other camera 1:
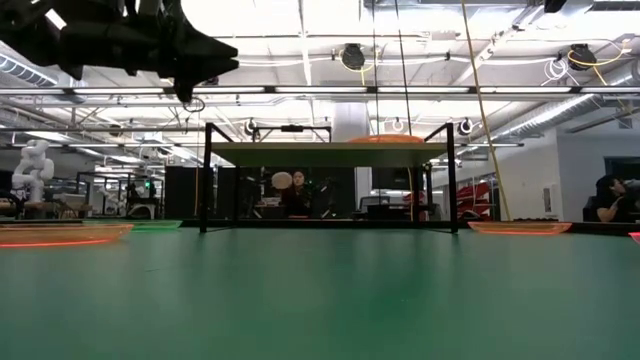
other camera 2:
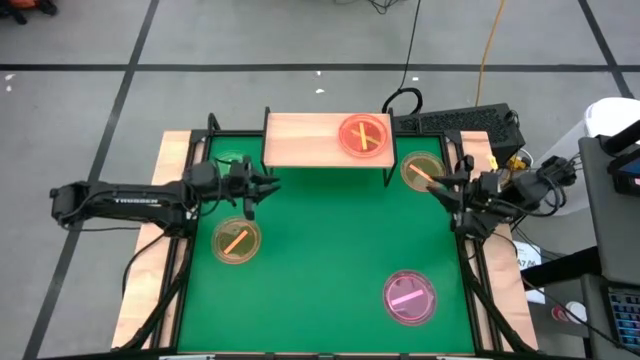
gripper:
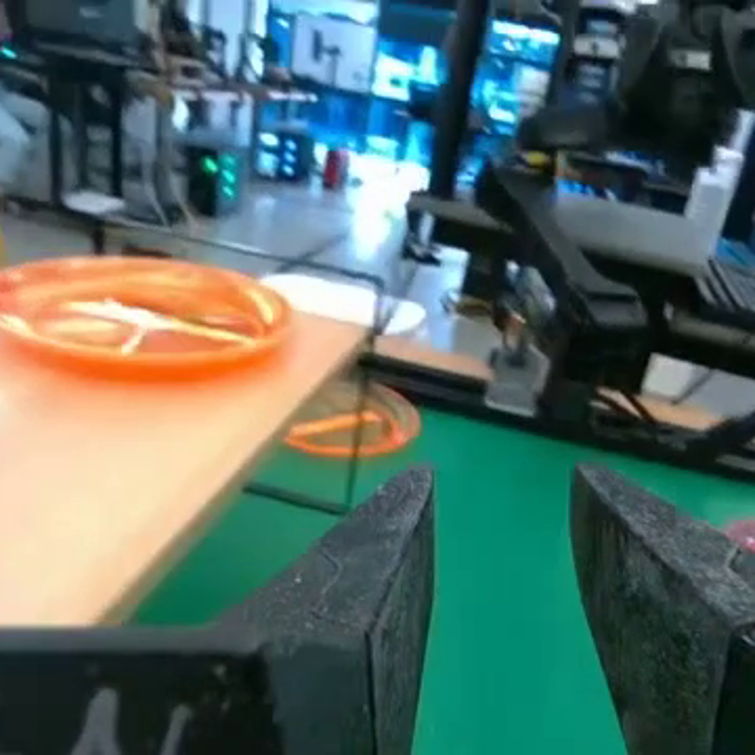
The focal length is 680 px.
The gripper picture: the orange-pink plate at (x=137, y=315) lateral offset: Left 7.1 inches.
